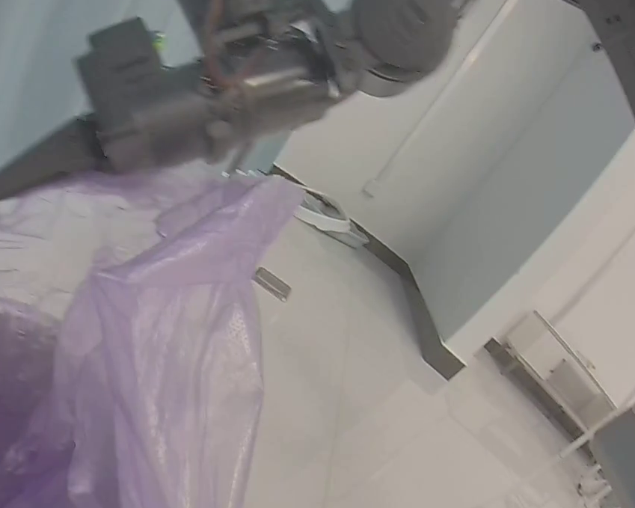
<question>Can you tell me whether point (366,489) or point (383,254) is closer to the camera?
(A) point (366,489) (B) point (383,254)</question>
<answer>(A) point (366,489)</answer>
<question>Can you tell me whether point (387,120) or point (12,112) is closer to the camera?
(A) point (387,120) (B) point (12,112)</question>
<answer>(B) point (12,112)</answer>
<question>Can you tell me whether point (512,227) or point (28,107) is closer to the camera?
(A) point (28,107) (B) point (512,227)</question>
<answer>(A) point (28,107)</answer>
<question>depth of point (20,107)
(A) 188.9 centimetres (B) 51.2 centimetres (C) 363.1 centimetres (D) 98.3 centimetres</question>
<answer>(B) 51.2 centimetres</answer>
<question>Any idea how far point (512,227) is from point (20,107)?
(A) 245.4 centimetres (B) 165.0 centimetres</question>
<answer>(B) 165.0 centimetres</answer>
